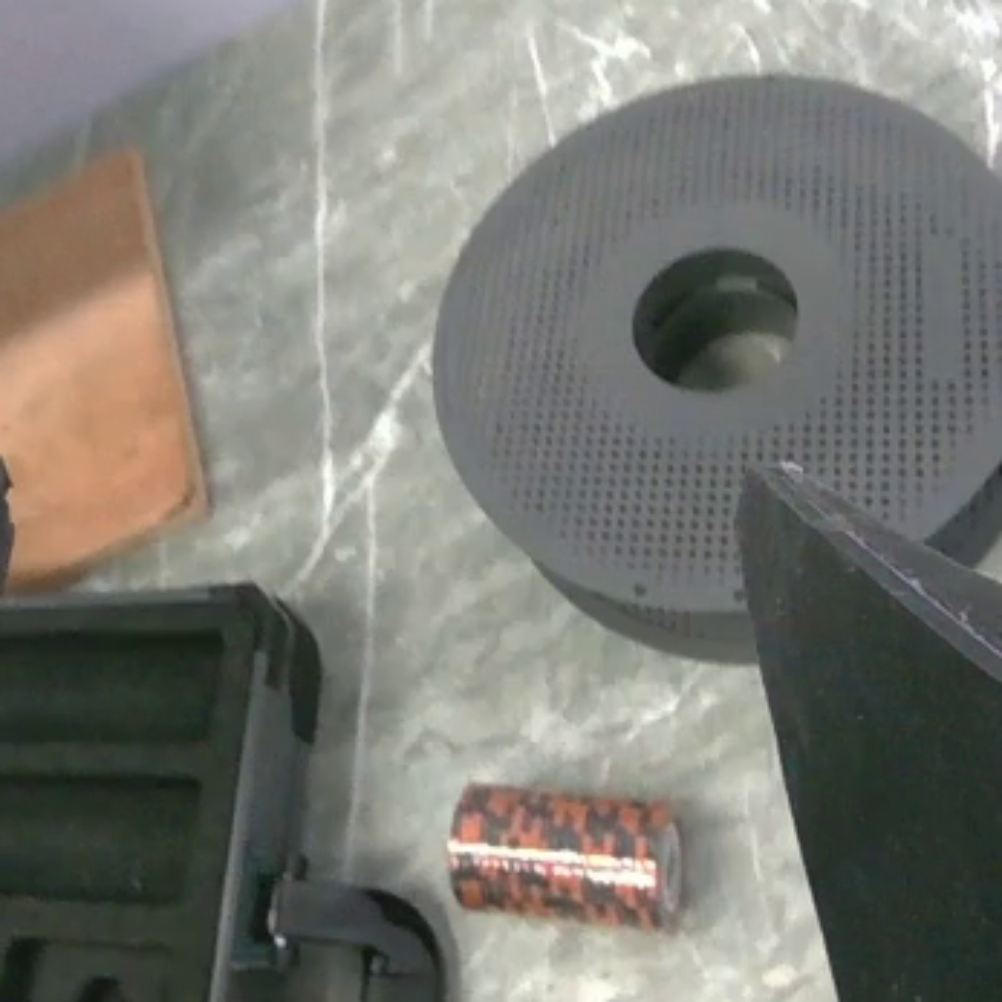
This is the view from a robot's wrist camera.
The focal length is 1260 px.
Query: Check whether the width of the brown roll is under 0.9 inches. Answer yes or no.
Result: no
Query: Is the brown roll nearer the camera than the grey spool, or is it the reverse?
Result: Between the brown roll and the grey spool, the lens is nearest to the brown roll.
Query: How far does the brown roll extend at its longest?
Result: Lengthwise, the brown roll comes in at around 2.8 inches.
